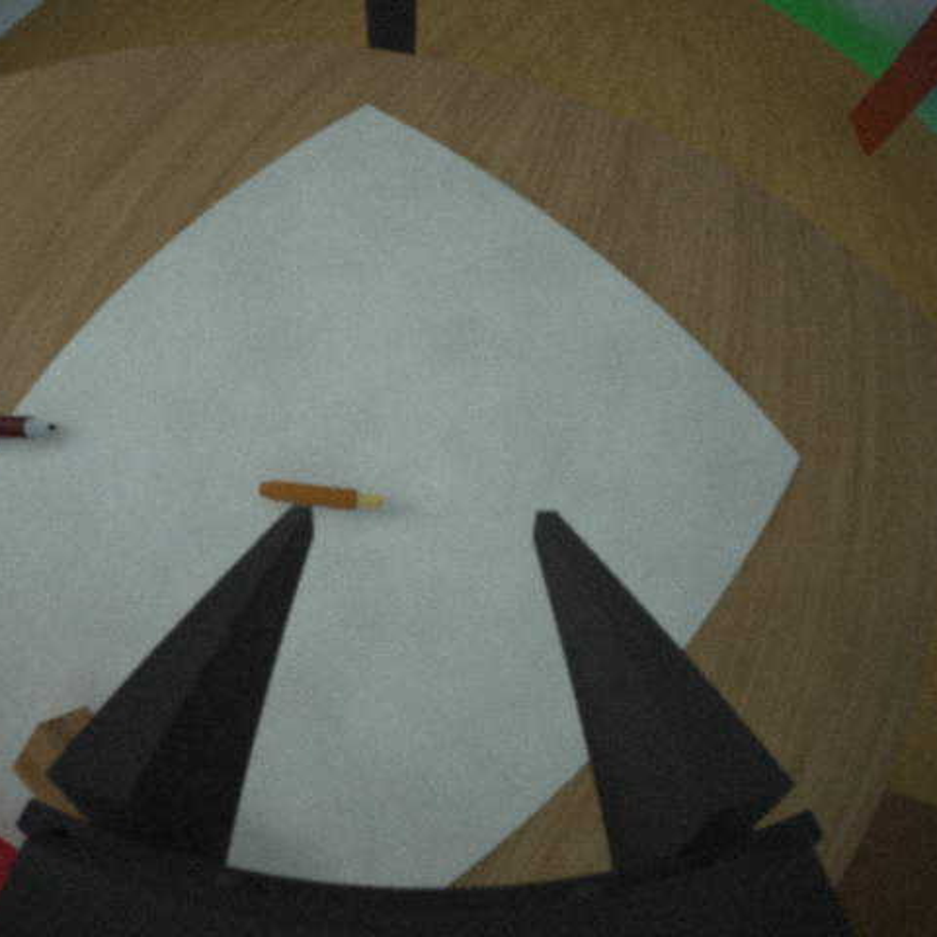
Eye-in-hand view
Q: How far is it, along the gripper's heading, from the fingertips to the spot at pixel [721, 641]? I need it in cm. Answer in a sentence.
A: The gripper's remaining advance to be level with the spot at pixel [721, 641] is 2.5 cm.
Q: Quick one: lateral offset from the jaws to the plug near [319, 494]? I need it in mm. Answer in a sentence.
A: The side-to-side move that centers the gripper on the plug near [319, 494] is 43 mm to the left.
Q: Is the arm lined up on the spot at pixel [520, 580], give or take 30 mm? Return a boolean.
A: false
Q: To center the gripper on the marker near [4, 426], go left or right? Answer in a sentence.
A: To bring the tool in line with the marker near [4, 426], nudge it left.
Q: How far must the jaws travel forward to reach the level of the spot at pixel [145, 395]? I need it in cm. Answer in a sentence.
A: In the pointing direction, the distance still to close between the jaws and the spot at pixel [145, 395] is 8.3 cm.
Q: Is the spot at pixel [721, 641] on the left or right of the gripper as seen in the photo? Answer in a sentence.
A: Compared with the jaws, the spot at pixel [721, 641] is off to the right.
